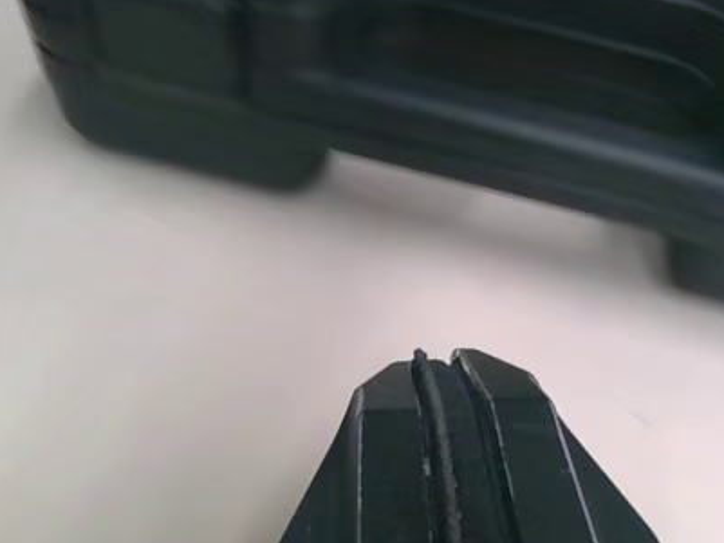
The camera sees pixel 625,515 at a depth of 6.2 centimeters.
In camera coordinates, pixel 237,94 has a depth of 14.9 centimeters.
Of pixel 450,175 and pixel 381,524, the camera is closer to pixel 381,524.
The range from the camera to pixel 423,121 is 14.3 centimeters.
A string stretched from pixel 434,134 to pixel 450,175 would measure 1.0 centimeters.
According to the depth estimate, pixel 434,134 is 14.3 centimeters from the camera.
